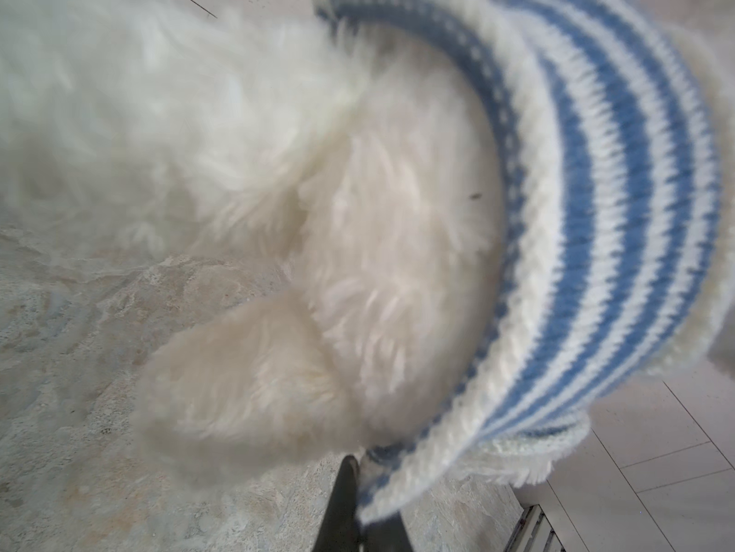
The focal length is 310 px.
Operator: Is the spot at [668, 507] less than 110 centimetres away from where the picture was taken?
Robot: Yep
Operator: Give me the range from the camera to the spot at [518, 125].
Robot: It's 0.052 metres away.
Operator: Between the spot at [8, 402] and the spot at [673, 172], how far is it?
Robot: Around 0.382 metres.
